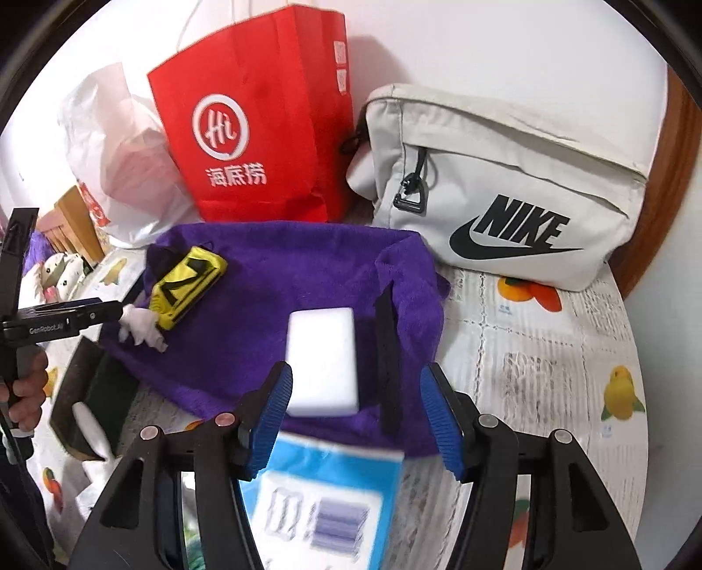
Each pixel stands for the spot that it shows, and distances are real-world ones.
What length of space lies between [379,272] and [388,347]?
0.281 ft

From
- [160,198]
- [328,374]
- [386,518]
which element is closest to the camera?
[386,518]

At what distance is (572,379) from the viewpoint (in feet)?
0.62

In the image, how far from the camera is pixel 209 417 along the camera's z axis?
17.0 cm

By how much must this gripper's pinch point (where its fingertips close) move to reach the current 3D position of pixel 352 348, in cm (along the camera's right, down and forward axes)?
(-0.5, 0.0, 6.3)

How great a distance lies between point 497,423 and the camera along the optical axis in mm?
70

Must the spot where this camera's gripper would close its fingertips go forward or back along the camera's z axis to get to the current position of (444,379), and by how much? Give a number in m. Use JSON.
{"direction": "back", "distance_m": 0.033}

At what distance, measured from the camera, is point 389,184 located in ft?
0.84

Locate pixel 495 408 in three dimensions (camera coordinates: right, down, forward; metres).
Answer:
(0.112, 0.089, 0.186)

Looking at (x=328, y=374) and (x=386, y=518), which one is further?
(x=328, y=374)

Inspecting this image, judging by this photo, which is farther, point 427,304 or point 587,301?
point 587,301

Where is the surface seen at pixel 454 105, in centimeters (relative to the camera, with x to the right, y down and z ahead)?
(8.5, -16.8, 18.0)

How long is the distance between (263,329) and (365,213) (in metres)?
0.21

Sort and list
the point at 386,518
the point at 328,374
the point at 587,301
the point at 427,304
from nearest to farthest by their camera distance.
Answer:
the point at 386,518
the point at 328,374
the point at 427,304
the point at 587,301

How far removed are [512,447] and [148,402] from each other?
0.977ft

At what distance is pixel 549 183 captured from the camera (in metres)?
0.18

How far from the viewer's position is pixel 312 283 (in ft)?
0.90

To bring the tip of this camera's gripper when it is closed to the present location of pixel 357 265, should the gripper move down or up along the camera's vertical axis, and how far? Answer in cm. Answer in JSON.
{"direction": "up", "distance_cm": 7.0}

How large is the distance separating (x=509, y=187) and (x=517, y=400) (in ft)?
0.60

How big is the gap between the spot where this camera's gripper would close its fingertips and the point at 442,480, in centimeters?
11.6

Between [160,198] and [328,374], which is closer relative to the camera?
[328,374]

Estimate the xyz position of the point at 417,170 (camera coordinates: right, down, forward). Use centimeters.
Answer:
(5.6, -11.9, 22.8)

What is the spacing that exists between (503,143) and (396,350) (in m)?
0.20

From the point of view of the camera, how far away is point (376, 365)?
0.21 metres

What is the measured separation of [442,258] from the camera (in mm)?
271

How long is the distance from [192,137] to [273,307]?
0.786 feet

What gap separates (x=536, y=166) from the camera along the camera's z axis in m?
0.18
